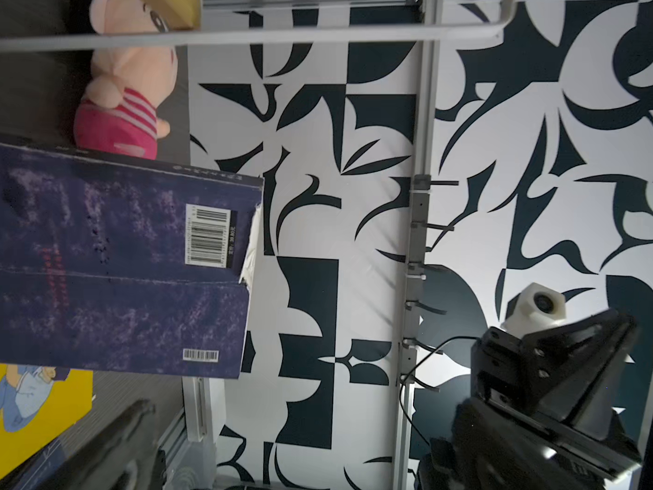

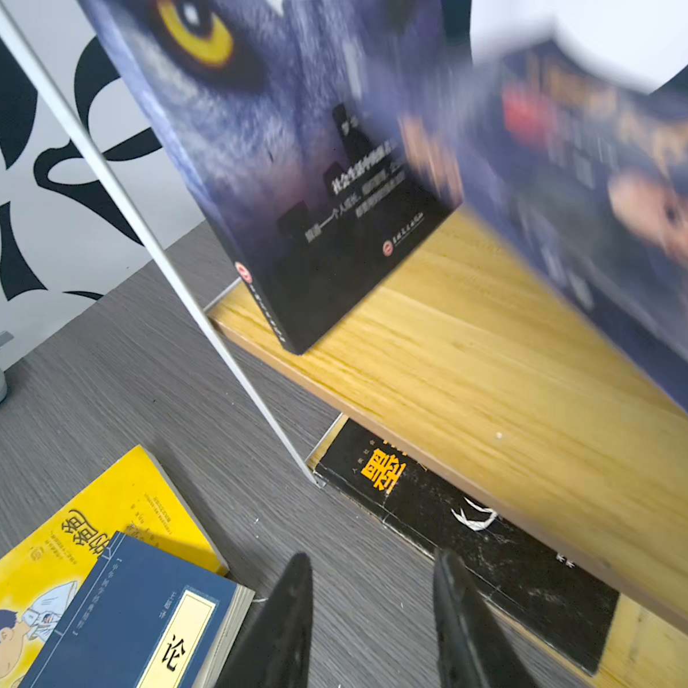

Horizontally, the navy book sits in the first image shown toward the left.
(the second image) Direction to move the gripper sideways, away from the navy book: right.
